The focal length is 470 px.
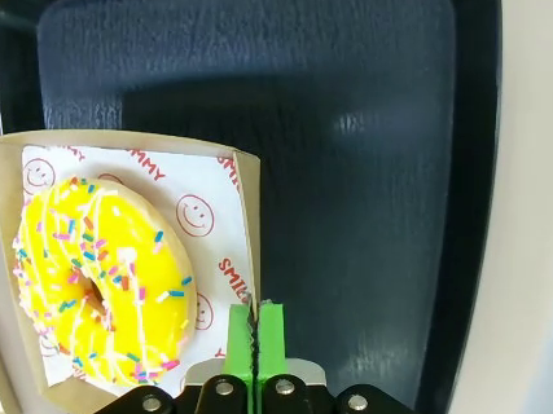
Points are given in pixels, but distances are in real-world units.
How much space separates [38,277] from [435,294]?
0.240 m

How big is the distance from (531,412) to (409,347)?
1.527 m

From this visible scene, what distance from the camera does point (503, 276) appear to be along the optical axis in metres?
0.297

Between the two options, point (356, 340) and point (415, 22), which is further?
point (356, 340)

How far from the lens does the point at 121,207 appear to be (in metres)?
0.154

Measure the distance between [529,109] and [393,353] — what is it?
18.8cm

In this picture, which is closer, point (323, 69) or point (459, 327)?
point (323, 69)

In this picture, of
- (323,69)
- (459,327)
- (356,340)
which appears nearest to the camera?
(323,69)

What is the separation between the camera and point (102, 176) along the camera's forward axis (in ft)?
0.524

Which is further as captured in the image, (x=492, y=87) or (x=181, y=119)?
(x=181, y=119)

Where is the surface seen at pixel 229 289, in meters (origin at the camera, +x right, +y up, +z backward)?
(-0.017, -0.029, -0.166)

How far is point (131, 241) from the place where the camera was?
6.07 inches

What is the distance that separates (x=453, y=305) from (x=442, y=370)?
5.2 centimetres

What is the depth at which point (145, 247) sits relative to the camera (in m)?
0.155

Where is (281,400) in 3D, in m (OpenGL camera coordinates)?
(0.002, -0.043, -0.099)

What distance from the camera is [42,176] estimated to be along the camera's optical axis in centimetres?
16.4

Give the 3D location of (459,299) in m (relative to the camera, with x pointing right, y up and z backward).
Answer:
(0.116, -0.058, -0.280)

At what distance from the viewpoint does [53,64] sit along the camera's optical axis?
0.257 meters

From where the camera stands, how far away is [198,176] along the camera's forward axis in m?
0.155

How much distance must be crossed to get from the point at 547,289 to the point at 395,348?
0.121m

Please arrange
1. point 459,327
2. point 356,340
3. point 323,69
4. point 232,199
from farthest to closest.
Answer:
point 356,340
point 459,327
point 323,69
point 232,199

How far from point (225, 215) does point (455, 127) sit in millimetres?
168

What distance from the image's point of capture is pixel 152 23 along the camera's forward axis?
0.248 meters
